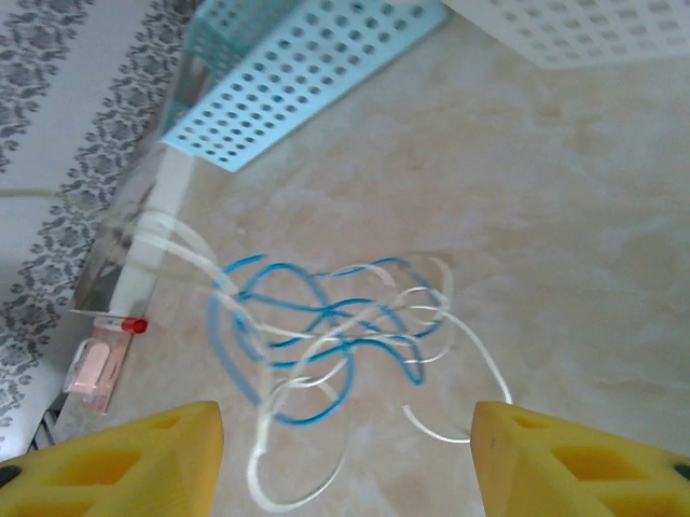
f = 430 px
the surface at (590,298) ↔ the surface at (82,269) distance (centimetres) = 67.4
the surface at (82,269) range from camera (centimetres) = 63.2
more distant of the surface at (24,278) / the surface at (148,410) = surface at (24,278)
